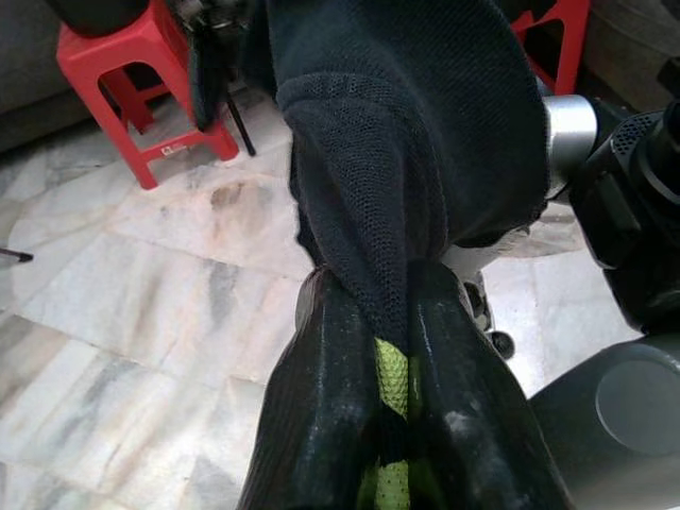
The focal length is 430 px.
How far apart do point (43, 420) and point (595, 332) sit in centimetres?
128.0

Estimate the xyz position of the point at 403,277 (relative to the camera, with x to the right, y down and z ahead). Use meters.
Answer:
(0.010, 0.004, 0.071)

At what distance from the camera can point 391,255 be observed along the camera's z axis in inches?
2.82

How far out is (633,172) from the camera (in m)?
0.248

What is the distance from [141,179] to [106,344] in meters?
0.531

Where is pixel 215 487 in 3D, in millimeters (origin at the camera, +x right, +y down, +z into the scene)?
(-263, 481, 874)

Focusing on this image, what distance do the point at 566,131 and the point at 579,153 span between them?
1.9 cm

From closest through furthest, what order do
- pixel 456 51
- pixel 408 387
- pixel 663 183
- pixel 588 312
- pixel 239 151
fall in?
pixel 408 387, pixel 456 51, pixel 663 183, pixel 588 312, pixel 239 151

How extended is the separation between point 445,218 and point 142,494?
1.040 meters

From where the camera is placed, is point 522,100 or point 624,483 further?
point 624,483

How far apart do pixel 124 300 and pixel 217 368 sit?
358 mm

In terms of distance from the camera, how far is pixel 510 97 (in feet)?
0.354

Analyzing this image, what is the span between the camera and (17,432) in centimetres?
101.4

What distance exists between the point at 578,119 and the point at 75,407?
1.174m

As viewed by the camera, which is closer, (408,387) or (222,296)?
(408,387)

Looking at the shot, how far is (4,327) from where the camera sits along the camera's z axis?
1181mm

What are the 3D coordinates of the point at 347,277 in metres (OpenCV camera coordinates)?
(0.001, 0.004, 0.072)

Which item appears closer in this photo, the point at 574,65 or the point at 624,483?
the point at 624,483

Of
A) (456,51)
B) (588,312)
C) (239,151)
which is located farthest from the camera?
(239,151)

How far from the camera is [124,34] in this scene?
106.9cm

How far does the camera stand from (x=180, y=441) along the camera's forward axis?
93.2 cm

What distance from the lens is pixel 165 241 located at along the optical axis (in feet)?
4.039

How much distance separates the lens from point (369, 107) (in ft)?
0.293
